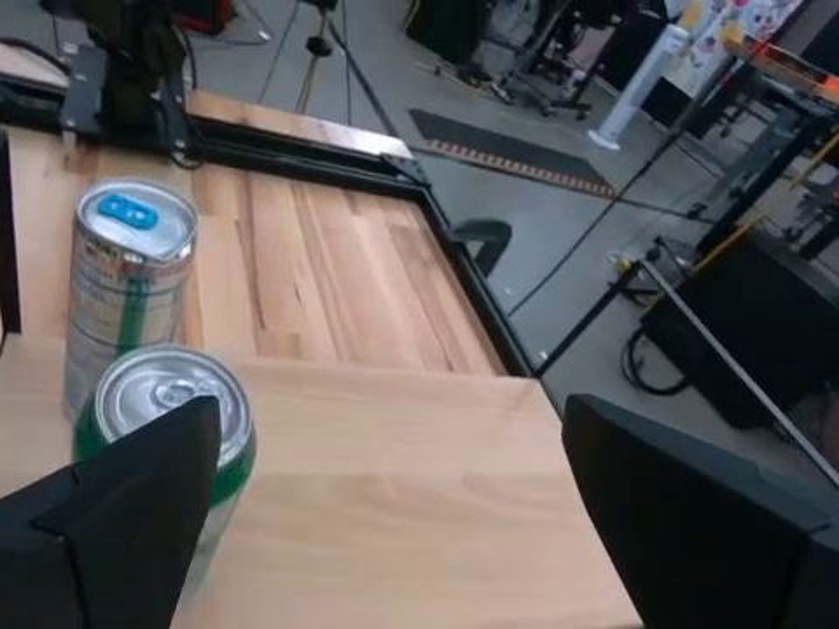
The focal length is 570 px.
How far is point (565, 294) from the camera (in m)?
2.502
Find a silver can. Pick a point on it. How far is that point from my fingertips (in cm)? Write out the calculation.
Where the fingertips would meet: pixel (400, 415), depth ≈ 10.9 cm
Silver can: pixel (137, 221), depth ≈ 24.7 cm
Forward = object depth - fingertip depth = 24.7 - 10.9 = 13.8 cm
Right of the fingertips ≈ -10.1 cm
Down from the fingertips ≈ -6.1 cm
Straight-line distance = √(forward² + right² + down²) = √(13.8² + (-10.1)² + (-6.1)²) = 18.2 cm
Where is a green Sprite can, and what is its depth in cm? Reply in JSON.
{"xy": [161, 374], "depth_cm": 20.4}
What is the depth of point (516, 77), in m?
4.413
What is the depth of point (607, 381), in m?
2.118
